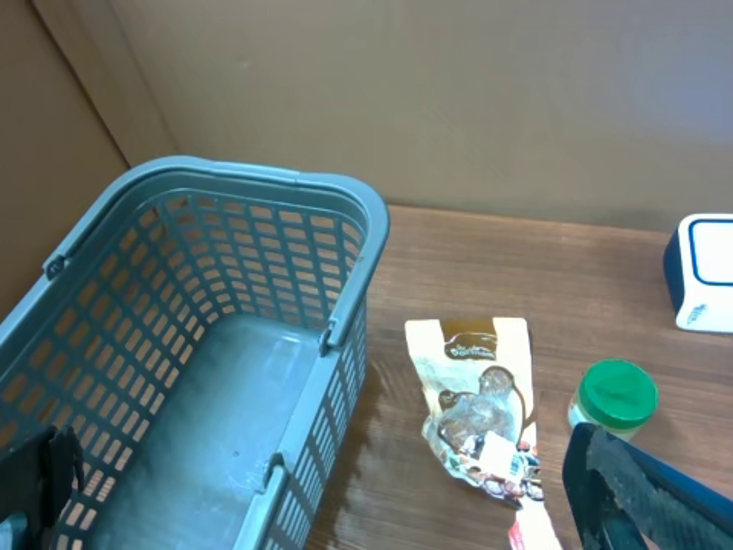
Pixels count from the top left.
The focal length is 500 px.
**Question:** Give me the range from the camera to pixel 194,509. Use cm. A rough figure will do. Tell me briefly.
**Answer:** The depth is 53 cm.

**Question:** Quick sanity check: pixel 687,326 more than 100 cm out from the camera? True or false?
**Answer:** false

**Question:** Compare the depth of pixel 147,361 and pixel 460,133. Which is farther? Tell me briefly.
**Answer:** Pixel 460,133 is further.

